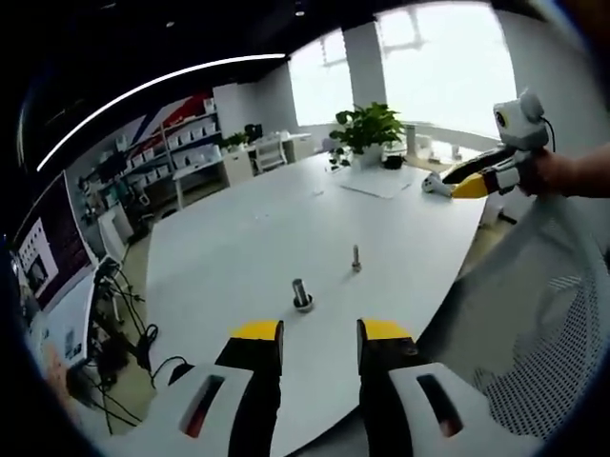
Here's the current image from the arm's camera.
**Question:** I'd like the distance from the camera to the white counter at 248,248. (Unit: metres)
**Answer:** 0.542 m.

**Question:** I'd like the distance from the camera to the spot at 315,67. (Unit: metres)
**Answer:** 3.133 m.

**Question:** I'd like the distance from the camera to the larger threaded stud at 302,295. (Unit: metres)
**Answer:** 0.329 m.

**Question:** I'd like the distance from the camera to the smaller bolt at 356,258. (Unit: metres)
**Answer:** 0.393 m.

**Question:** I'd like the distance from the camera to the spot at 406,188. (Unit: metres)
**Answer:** 0.727 m.

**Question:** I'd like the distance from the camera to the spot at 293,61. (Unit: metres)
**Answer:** 3.483 m.

